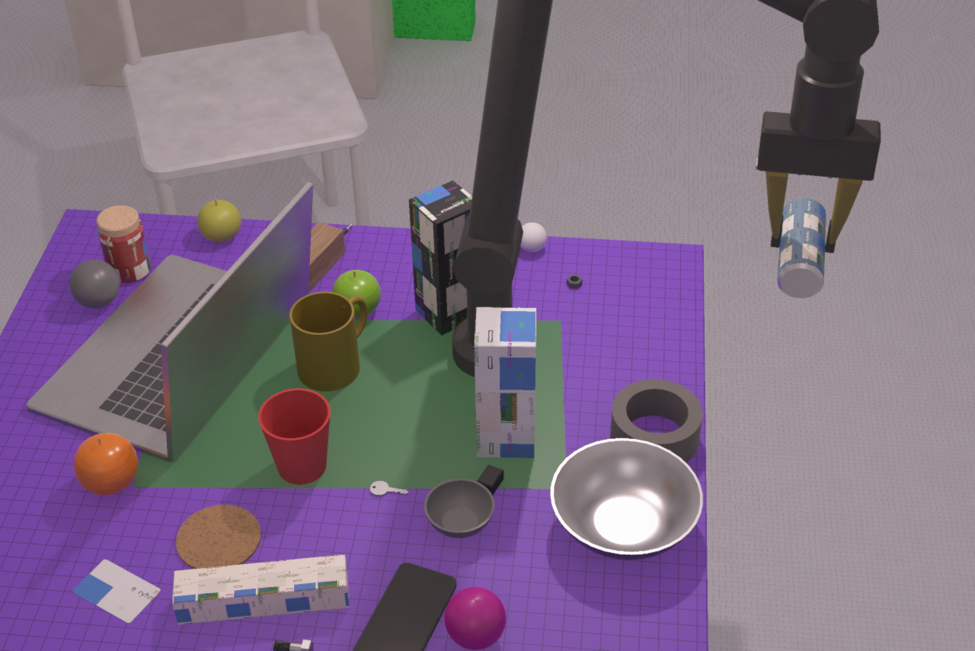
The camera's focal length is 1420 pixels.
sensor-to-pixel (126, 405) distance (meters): 1.8
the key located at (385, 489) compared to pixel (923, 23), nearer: key located at (385, 489)
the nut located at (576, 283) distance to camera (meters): 2.0
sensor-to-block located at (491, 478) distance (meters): 1.7
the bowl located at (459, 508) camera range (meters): 1.7
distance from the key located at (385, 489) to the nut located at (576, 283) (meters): 0.4
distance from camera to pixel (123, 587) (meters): 1.6
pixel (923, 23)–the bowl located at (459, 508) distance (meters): 2.8
